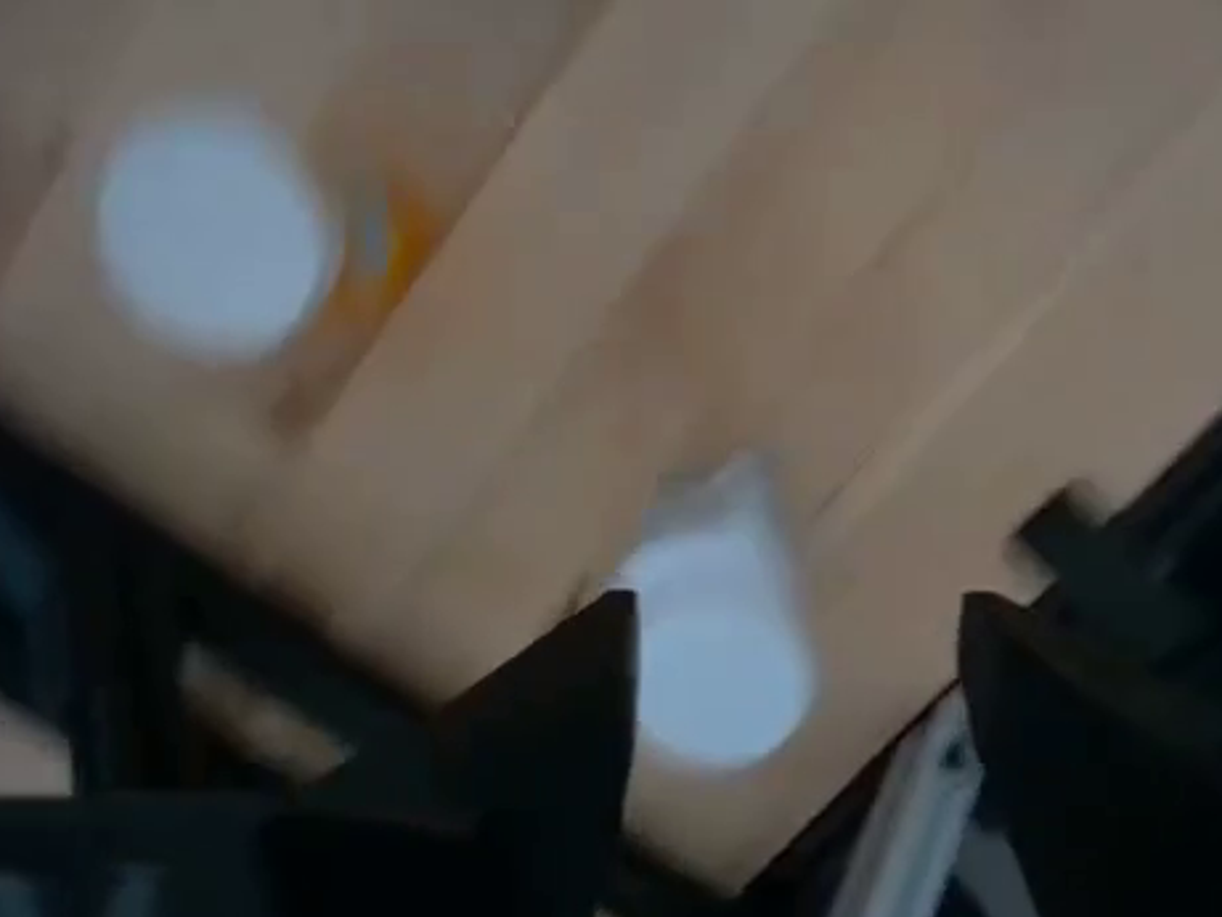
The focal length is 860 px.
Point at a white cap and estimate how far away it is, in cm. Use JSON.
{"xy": [216, 234], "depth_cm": 18.4}
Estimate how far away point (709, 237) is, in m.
0.249
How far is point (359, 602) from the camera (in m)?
0.289
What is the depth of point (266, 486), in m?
0.273
